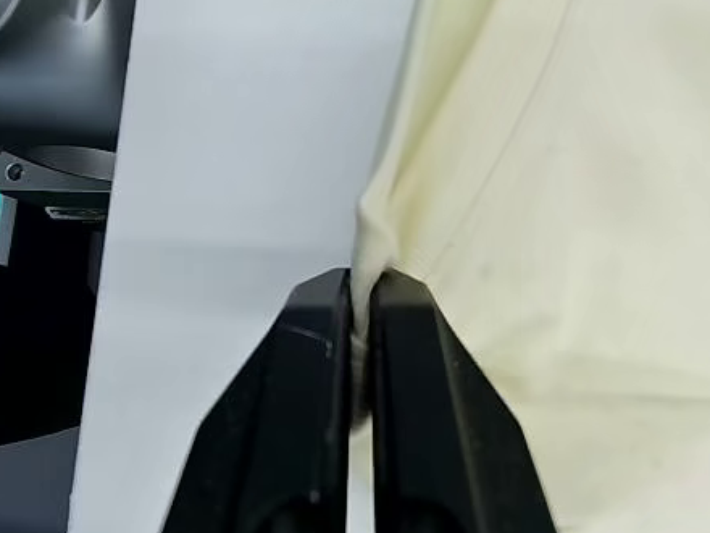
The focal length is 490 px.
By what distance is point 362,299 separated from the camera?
84 millimetres

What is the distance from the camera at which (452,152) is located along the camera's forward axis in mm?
108

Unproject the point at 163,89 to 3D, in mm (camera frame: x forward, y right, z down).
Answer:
(158, -62, -57)

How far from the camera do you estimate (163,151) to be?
0.512 ft

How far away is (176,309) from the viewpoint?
151 mm

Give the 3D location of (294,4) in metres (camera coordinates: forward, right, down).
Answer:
(0.151, -0.019, -0.082)

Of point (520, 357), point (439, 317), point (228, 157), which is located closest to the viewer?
point (439, 317)

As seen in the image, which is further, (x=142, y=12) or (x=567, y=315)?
(x=142, y=12)

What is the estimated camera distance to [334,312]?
0.241 ft

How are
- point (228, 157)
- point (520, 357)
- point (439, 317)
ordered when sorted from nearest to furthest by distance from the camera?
point (439, 317) → point (520, 357) → point (228, 157)

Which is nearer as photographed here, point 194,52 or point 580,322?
point 580,322

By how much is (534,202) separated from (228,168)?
0.293 feet

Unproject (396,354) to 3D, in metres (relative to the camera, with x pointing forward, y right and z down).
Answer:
(0.068, 0.006, 0.012)

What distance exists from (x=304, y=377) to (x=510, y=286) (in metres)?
0.060

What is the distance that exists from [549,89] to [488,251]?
4.0 cm

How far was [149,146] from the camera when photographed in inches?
6.20

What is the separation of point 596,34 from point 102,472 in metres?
0.181

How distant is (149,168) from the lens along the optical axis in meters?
0.157

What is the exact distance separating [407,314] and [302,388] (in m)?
0.019

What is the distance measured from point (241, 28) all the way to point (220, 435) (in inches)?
5.36

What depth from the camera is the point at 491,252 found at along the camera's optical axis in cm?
10.9

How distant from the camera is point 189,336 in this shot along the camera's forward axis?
0.149 metres

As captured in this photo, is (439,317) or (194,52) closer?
(439,317)
